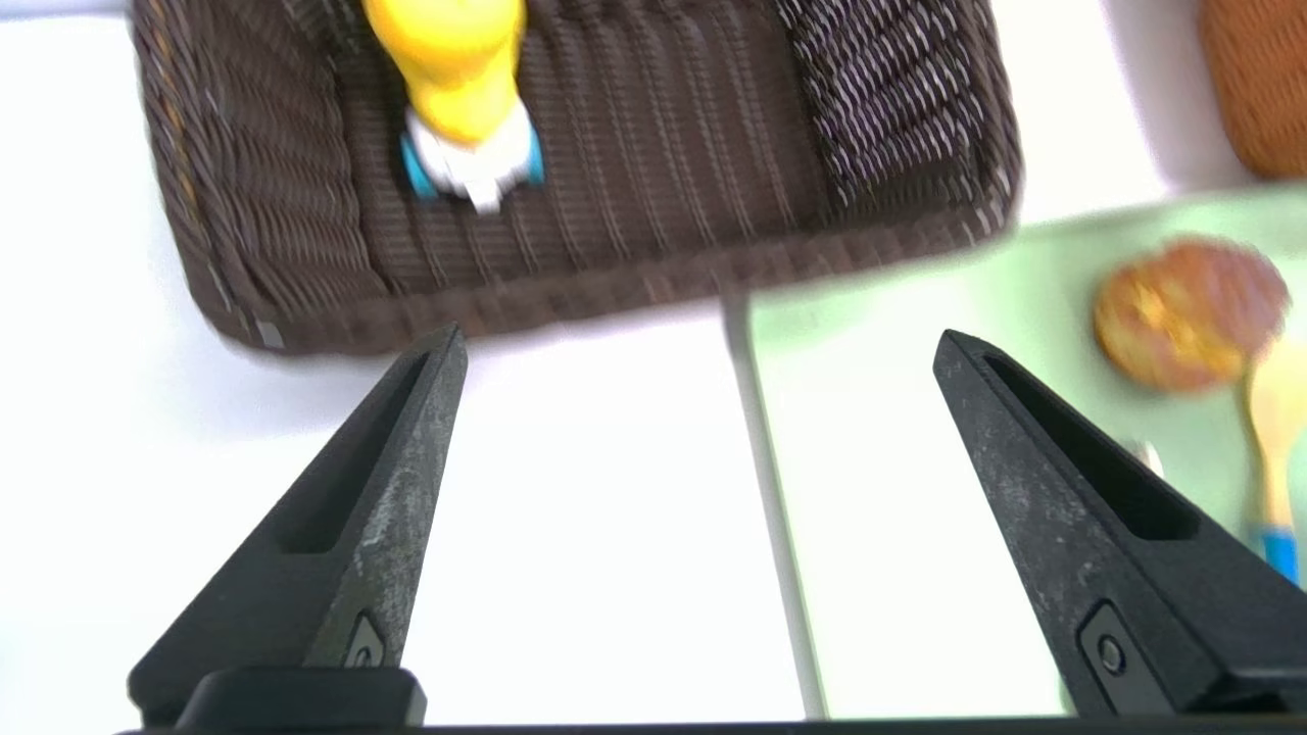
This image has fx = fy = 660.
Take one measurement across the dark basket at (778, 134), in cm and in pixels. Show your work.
Actual size ≈ 30.1 cm
Opposite edges: (158, 176), (1019, 176)
Size in the image = 1019 − 158 = 861 px
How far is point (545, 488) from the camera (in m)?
0.311
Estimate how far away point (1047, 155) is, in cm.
37.9
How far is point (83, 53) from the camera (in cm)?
31.8
